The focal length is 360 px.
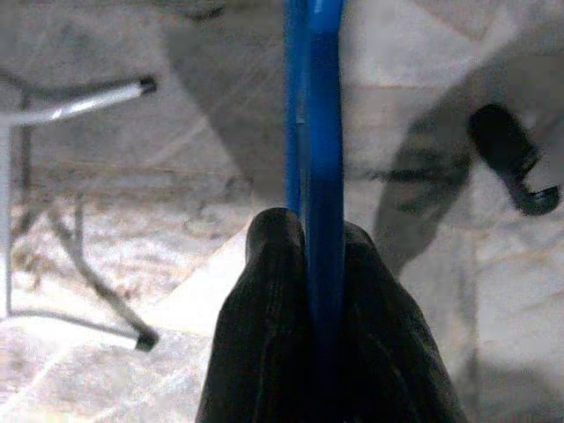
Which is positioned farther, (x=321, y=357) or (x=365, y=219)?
(x=365, y=219)

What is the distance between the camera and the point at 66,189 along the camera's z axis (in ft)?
2.233

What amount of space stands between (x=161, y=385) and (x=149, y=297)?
171 mm

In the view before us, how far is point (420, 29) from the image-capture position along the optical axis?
57.5 cm

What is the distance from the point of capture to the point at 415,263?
23.43 inches

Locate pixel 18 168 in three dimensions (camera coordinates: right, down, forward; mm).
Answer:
(-519, -84, 692)

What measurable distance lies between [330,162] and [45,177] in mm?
782

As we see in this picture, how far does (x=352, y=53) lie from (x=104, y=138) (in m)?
0.472

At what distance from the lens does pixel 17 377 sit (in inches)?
28.69

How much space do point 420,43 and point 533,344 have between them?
1.719ft

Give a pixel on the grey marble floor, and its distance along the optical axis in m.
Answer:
(133, 221), 0.663 m

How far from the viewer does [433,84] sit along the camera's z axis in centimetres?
57.6

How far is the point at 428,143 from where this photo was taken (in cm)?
58.1

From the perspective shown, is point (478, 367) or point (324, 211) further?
point (478, 367)

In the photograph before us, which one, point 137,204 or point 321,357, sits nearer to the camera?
point 321,357

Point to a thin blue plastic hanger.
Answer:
(316, 132)

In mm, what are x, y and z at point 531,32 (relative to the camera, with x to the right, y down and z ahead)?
(382, -278, 550)

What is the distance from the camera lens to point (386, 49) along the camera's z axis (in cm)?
58.5

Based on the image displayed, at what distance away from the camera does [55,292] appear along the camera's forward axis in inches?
27.52
